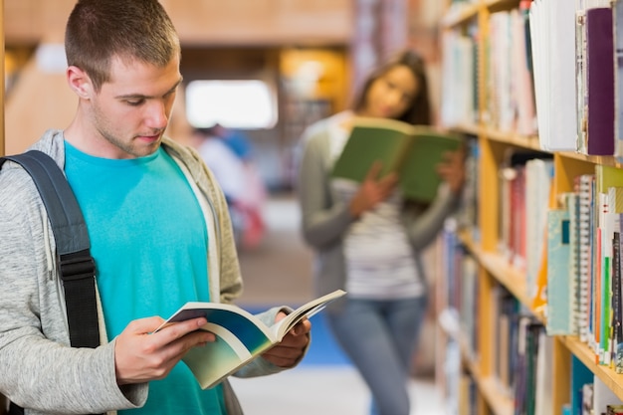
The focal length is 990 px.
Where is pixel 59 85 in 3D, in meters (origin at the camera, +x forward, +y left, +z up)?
(4.55, 1.16, 0.56)

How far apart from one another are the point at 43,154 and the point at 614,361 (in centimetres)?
111

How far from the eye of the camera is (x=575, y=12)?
1853 millimetres

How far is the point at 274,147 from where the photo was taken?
60.5 feet

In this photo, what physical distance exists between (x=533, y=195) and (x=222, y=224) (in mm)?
1100

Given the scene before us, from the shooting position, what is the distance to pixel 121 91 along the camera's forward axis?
1718mm

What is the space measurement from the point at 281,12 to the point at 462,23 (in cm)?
455

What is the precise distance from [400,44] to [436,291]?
1485 millimetres

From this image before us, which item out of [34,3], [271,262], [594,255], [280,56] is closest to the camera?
[594,255]

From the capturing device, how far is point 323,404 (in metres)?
5.09

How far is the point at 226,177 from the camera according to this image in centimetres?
1017

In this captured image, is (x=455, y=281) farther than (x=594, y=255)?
Yes

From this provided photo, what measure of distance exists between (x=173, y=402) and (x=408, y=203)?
2.09 metres

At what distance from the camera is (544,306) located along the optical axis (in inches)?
94.3

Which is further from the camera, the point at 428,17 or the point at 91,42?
the point at 428,17

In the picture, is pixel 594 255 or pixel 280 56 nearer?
pixel 594 255

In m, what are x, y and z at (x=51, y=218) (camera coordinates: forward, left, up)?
(1.68, 0.44, -0.02)

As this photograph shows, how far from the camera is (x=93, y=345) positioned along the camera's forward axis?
1.70 metres

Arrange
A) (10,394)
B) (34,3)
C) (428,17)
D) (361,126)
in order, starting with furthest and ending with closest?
(34,3)
(428,17)
(361,126)
(10,394)

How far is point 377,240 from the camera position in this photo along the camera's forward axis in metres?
3.64

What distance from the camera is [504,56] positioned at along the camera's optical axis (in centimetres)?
300

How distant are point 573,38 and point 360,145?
174cm

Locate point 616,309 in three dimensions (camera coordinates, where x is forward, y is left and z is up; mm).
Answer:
(1831, -565, -188)
